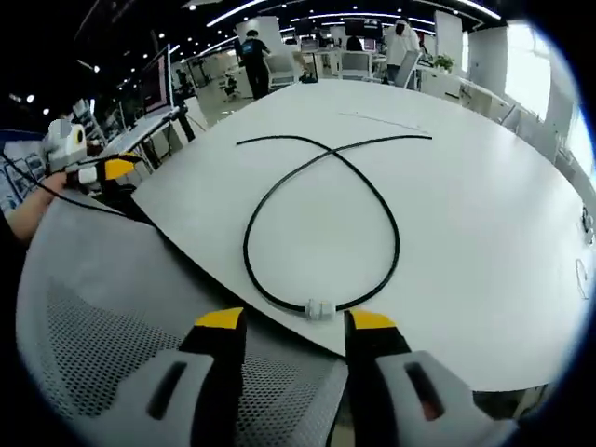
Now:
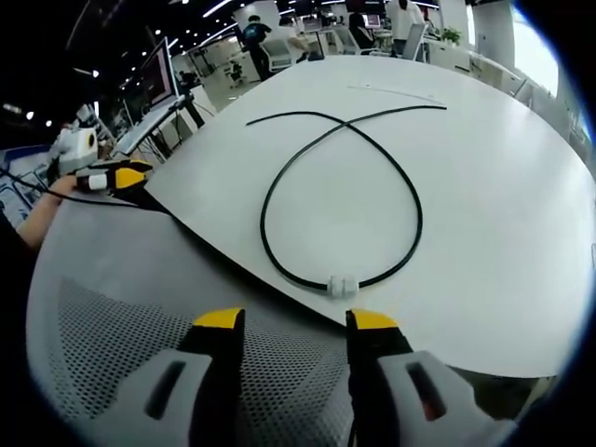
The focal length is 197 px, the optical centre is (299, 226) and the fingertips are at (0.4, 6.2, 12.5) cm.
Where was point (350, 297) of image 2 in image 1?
[326, 319]
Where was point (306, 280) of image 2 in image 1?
[285, 302]
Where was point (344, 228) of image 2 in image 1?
[323, 254]
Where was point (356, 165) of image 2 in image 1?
[339, 193]
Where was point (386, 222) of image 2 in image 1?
[364, 249]
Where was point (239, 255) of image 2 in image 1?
[222, 274]
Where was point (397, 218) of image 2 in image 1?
[375, 246]
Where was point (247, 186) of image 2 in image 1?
[233, 206]
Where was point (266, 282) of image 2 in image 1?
[247, 302]
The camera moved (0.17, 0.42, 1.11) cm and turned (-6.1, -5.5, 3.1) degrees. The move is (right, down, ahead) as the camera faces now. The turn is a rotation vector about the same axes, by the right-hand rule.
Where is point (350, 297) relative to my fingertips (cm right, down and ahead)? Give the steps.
Same point in image 1: (326, 319)
Lens distortion: small
Without the rotation = (326, 319) rotated by (6.1, 5.5, -3.1) degrees = (348, 294)
Parallax in y = 294 - 297 = -3 px, too small to triangulate
Estimated depth: about 19.7 cm
Right of the camera: about 5.5 cm
Down from the camera: about 7.7 cm
Offset = (right, down, depth) - fingertips = (5.5, 7.7, 19.7) - (0.4, 6.2, 12.5) = (5.1, 1.5, 7.2) cm
Is that point where the fingertips would close? no
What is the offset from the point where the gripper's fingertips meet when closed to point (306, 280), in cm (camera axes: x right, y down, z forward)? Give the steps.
Same point in image 1: (285, 302)
Lens distortion: small
Without the rotation = (285, 302) rotated by (6.1, 5.5, -3.1) degrees = (308, 279)
Parallax in x = 308 - 306 = 2 px, too small to triangulate
Estimated depth: about 21.6 cm
Right of the camera: about 0.9 cm
Down from the camera: about 6.1 cm
Offset = (right, down, depth) - fingertips = (0.9, 6.1, 21.6) - (0.4, 6.2, 12.5) = (0.5, -0.1, 9.1) cm
Is that point where the fingertips would close? no
